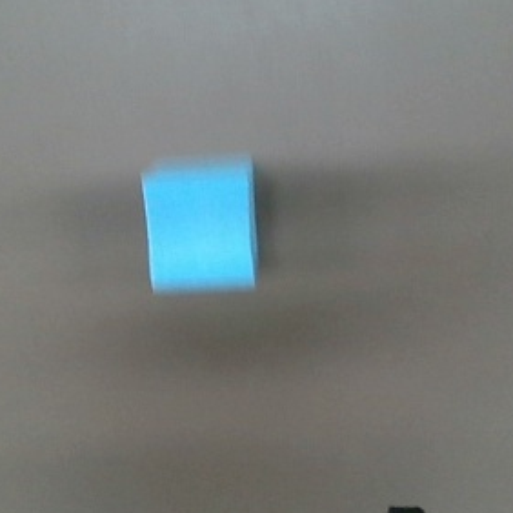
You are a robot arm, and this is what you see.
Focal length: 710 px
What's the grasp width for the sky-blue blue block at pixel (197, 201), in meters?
Approx. 0.06m
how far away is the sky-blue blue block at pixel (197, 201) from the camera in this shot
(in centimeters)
Approx. 38cm
